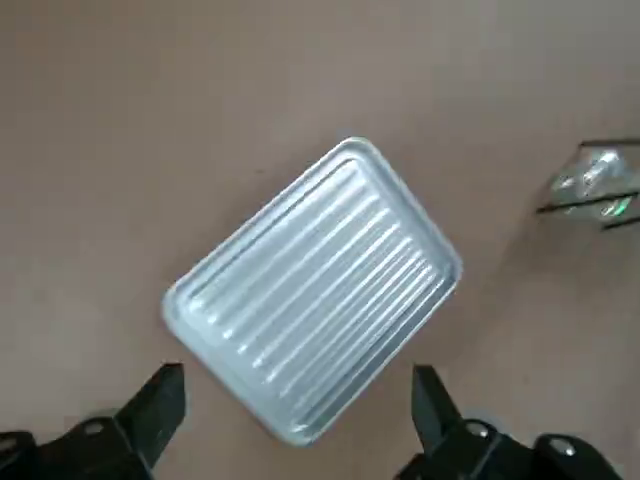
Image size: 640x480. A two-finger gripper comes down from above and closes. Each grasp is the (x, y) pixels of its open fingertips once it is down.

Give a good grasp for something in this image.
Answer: [[375, 343], [393, 363]]

